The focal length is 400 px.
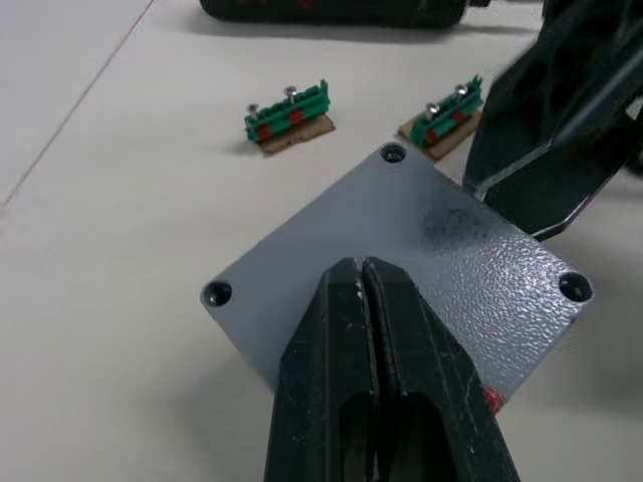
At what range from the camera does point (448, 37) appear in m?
0.26

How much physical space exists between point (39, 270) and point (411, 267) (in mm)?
164

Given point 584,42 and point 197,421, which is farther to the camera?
point 197,421

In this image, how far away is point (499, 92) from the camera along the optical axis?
0.10 meters

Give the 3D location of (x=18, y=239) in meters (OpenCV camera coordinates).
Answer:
(-0.143, 0.000, 0.182)

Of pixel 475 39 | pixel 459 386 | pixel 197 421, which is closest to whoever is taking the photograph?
pixel 459 386

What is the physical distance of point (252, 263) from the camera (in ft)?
0.35

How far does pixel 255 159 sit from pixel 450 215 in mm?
126

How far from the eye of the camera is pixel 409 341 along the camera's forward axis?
2.56 inches

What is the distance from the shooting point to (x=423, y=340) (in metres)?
0.07

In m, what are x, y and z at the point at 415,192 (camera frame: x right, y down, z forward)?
(0.027, -0.014, 0.114)

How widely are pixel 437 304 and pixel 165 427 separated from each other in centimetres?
10.4

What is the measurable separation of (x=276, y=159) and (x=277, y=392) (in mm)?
162

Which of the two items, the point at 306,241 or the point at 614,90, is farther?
the point at 306,241

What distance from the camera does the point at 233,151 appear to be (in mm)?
210

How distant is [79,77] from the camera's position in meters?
0.24

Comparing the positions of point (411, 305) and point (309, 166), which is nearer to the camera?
point (411, 305)

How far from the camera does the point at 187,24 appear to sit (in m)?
0.27

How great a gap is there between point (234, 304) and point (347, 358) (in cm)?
4.8

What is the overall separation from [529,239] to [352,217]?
4.8cm

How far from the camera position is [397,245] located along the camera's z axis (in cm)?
10.7

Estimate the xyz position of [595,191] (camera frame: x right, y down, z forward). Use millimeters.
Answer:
(77, -14, 110)

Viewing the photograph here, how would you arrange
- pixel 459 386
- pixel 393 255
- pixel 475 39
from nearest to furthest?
pixel 459 386, pixel 393 255, pixel 475 39
